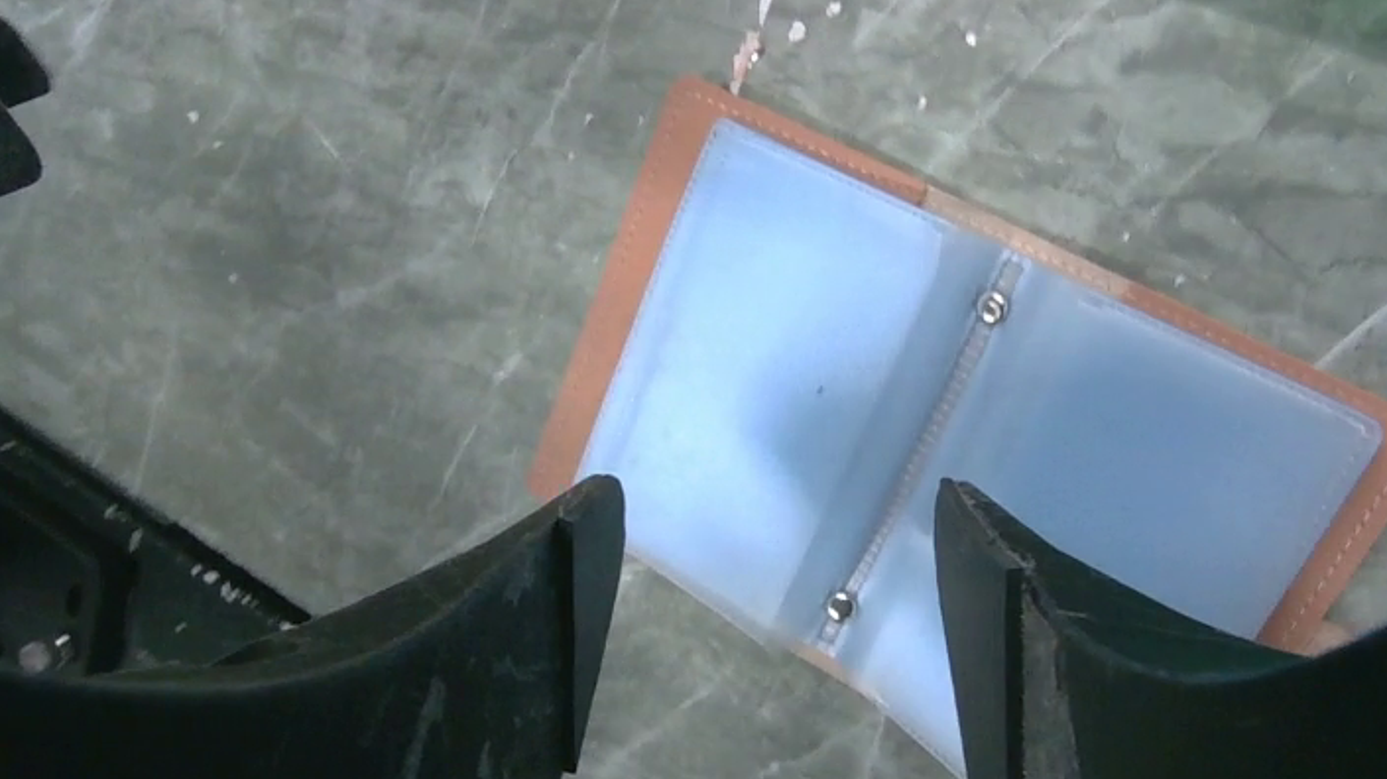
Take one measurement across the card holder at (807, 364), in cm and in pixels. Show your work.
Real size ≈ 16.3 cm
Edges: (590, 311), (1298, 646)
Size in the image = √((1298 - 590)² + (646 - 311)²) = 783 px
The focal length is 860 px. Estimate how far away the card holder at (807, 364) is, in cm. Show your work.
Distance from the camera = focal length × real size / size in the image = 860 × 16.3 / 783 = 17.9 cm
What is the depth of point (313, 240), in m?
0.224
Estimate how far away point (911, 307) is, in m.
0.171
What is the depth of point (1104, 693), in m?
0.071
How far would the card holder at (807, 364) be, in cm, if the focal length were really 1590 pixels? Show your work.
Distance from the camera = focal length × real size / size in the image = 1590 × 16.3 / 783 = 33.1 cm
